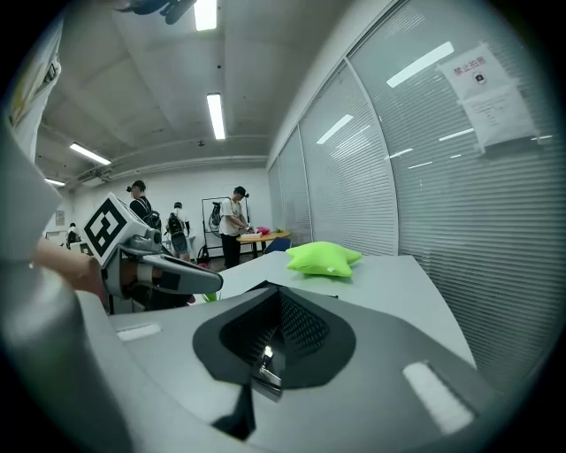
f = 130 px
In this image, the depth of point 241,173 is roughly 354 centimeters.
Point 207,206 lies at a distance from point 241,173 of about 130 centimeters.
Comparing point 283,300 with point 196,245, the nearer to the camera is point 283,300.
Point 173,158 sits 286 centimeters from the camera.
